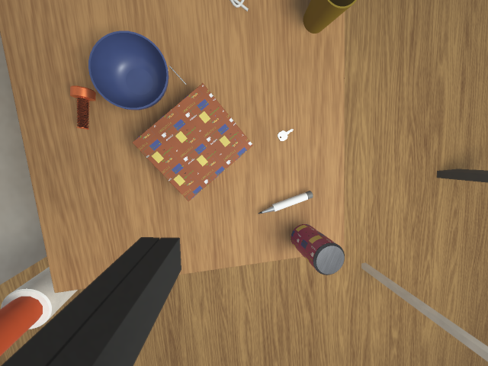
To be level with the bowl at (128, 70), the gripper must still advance 32 cm.
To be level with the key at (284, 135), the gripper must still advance 36 cm.
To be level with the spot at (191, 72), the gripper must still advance 34 cm.
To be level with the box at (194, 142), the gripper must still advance 28 cm.
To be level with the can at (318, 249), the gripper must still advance 24 cm.
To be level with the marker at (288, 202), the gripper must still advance 34 cm.
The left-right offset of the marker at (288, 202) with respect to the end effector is 16 cm to the right.
